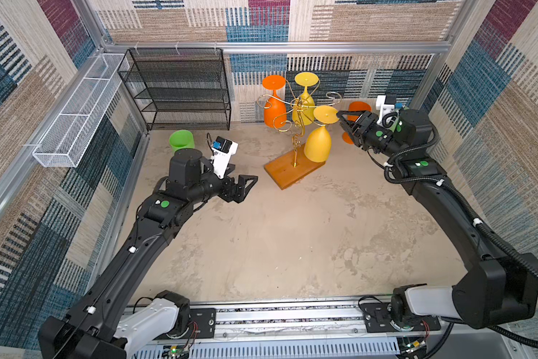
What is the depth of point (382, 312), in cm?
75.6
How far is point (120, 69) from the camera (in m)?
0.877
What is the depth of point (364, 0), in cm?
88.1
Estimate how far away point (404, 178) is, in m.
0.586
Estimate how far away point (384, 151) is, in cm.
66.4
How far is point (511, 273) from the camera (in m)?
0.452
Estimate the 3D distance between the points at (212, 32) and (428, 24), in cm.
74.6
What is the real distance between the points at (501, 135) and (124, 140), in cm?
128.2
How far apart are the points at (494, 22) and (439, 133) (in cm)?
40.9
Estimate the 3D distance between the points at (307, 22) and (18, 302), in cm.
109.1
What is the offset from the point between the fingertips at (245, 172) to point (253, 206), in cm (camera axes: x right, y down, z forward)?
1.3, 14.0, 24.2
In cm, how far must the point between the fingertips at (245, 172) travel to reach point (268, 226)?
28.9
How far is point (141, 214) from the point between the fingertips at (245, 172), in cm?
29.5
